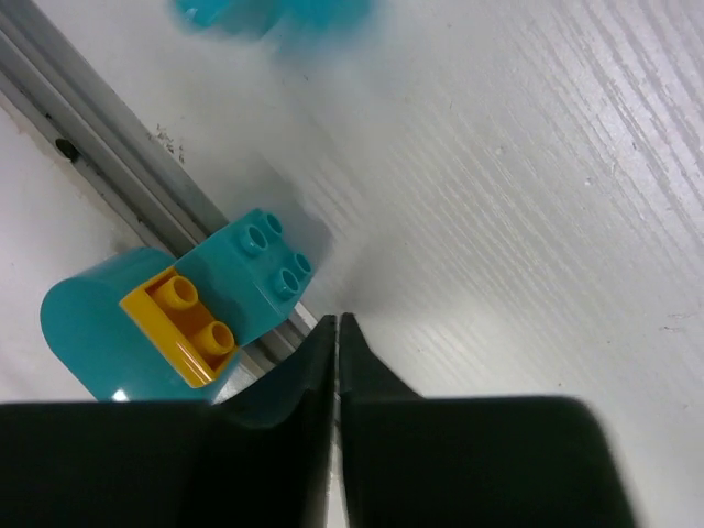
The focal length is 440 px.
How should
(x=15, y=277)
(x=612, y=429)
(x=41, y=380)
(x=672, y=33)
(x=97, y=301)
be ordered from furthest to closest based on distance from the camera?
1. (x=41, y=380)
2. (x=15, y=277)
3. (x=612, y=429)
4. (x=97, y=301)
5. (x=672, y=33)

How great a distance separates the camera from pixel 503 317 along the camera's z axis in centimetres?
14.5

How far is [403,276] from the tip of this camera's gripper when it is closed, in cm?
2.7

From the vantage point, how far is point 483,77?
11.7cm

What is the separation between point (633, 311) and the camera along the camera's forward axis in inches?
5.33

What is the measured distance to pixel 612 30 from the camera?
10.8 cm

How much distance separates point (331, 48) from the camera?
0.122 metres

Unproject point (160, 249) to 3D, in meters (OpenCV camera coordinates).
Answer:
(-0.071, -0.007, 0.159)

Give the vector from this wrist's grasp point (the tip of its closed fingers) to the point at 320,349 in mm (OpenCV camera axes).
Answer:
(-3, 1, -42)

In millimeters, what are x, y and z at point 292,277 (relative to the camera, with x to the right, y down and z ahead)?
(-19, 3, 130)

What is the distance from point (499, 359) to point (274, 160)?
102 mm

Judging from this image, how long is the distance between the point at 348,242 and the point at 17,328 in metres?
0.159

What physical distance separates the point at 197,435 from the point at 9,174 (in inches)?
7.01

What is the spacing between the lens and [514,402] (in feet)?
0.112

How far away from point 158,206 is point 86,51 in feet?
0.172

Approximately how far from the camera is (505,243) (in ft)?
0.442

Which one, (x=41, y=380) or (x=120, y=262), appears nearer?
(x=120, y=262)

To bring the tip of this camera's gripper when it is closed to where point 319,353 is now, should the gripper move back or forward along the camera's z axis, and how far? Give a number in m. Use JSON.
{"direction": "back", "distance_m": 0.045}

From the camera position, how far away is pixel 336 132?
131 mm

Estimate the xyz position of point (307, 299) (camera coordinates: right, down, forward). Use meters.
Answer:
(-0.017, 0.012, 0.158)

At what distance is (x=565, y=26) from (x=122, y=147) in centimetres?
14.0

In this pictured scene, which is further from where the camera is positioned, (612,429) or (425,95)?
(612,429)

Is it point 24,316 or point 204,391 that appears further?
point 24,316

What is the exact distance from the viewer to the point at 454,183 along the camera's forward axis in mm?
130

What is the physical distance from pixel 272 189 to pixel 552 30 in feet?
0.300

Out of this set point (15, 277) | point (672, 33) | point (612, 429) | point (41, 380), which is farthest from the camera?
point (41, 380)

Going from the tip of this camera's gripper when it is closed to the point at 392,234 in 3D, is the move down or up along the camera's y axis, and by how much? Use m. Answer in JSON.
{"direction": "up", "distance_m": 0.030}
